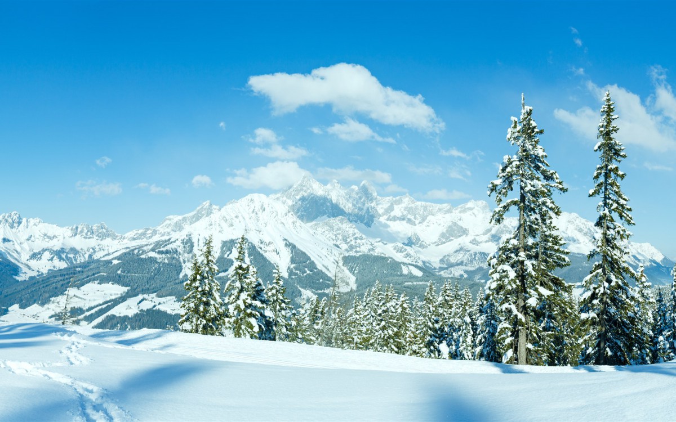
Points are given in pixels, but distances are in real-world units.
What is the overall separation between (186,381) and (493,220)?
684 inches

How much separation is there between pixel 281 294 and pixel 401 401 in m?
39.1

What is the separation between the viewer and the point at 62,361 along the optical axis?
671 centimetres

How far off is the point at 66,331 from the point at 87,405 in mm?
10422

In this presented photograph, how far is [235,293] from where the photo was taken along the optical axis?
113ft

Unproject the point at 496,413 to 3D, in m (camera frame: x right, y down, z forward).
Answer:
(1.81, 2.32, 4.30)

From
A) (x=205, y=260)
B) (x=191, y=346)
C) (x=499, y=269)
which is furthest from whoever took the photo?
(x=205, y=260)

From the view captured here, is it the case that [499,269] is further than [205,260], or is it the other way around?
[205,260]

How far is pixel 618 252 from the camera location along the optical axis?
21.0m

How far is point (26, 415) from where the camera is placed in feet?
12.4

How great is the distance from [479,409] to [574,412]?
1.02 meters

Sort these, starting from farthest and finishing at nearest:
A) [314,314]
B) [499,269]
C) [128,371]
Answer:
[314,314] > [499,269] > [128,371]

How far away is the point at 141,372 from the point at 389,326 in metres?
41.3

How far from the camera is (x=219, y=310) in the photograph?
35.4 m

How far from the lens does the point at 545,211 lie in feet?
60.1

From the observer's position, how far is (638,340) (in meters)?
21.4

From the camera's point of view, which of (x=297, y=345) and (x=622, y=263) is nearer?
(x=297, y=345)

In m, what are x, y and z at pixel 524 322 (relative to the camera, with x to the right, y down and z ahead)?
(8.93, 5.35, 17.92)

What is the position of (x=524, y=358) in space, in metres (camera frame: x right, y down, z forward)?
(8.91, 7.08, 17.94)

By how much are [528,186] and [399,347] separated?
106ft

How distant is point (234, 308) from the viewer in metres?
34.1

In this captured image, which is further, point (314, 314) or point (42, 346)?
point (314, 314)

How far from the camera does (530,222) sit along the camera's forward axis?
18406 millimetres
